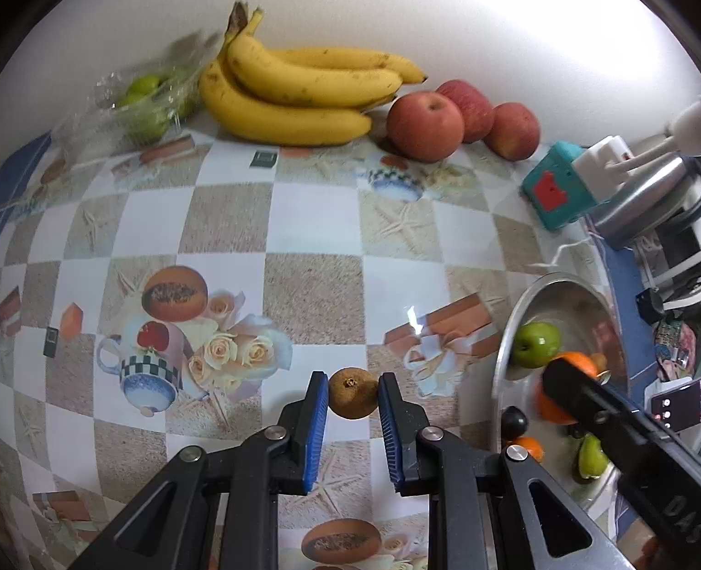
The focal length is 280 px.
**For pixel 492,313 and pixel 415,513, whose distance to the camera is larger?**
pixel 492,313

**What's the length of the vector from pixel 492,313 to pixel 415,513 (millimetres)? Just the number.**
164

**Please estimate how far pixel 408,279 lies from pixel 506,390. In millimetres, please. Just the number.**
119

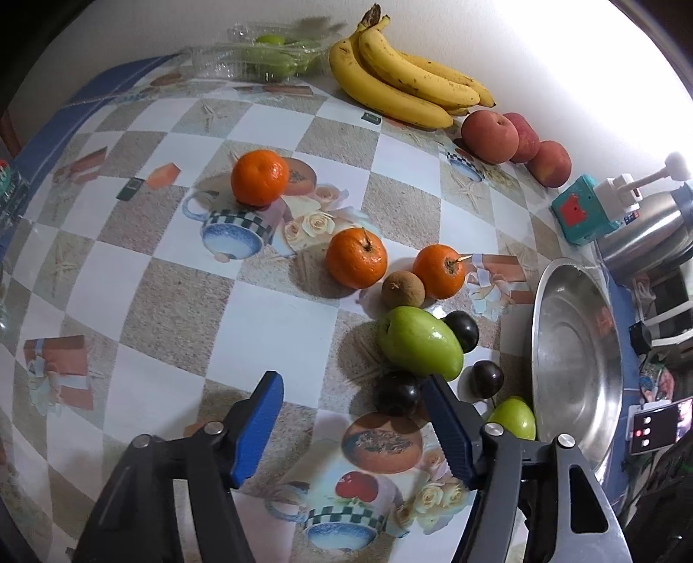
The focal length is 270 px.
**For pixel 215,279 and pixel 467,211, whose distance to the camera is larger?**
pixel 467,211

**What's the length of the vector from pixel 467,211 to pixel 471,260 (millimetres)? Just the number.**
54

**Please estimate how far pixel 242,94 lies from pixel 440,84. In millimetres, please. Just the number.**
219

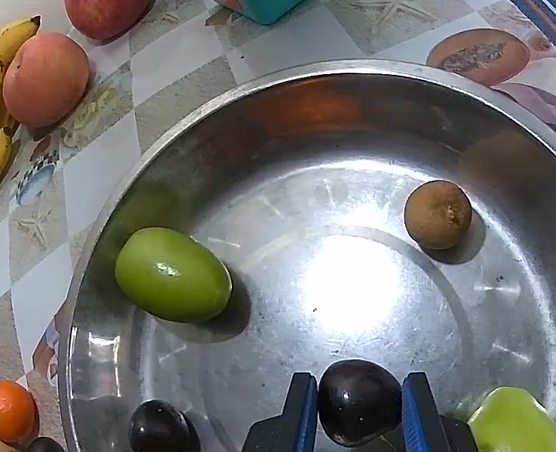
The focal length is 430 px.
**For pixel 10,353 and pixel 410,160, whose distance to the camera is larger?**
pixel 10,353

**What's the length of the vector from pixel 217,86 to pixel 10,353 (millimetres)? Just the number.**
218

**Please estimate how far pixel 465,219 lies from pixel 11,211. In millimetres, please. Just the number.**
311

